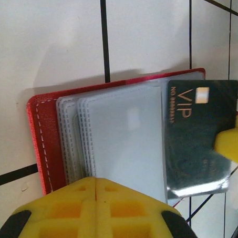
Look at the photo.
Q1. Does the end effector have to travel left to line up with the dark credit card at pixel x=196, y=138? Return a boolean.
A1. False

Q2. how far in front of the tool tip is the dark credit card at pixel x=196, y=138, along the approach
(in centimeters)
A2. Approx. 5.4 cm

